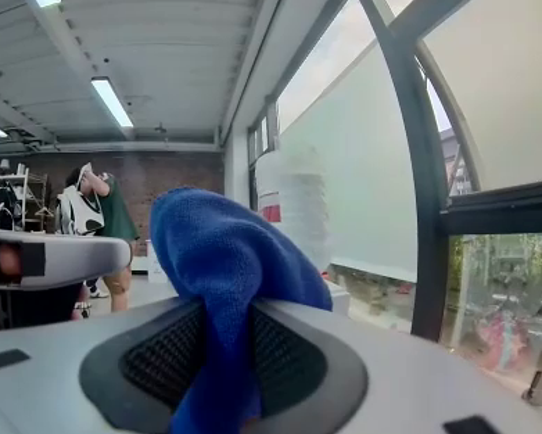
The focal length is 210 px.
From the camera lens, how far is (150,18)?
118.6 cm

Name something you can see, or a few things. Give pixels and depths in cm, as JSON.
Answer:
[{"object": "cloth", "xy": [223, 276], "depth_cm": 9.7}]

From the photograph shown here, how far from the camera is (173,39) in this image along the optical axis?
1.505m

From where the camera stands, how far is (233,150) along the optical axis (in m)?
3.206

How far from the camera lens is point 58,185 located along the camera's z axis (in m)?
2.845

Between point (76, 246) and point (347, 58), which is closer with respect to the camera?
point (76, 246)

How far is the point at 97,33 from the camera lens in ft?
3.712

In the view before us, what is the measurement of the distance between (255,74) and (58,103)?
301.2cm

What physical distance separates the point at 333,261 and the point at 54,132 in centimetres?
512.9

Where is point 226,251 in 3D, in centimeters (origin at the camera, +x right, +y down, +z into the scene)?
(-2.1, 1.7, 9.9)

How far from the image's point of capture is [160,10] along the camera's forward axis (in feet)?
3.727

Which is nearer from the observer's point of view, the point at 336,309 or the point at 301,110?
the point at 336,309

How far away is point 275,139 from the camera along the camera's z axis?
234.1cm

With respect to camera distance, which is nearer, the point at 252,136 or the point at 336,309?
the point at 336,309

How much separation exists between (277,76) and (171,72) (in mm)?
1299

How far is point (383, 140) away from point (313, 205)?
694 millimetres

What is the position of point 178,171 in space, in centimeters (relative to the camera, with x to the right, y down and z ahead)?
(-180.3, -88.6, 376.0)

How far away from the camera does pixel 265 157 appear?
0.724 meters
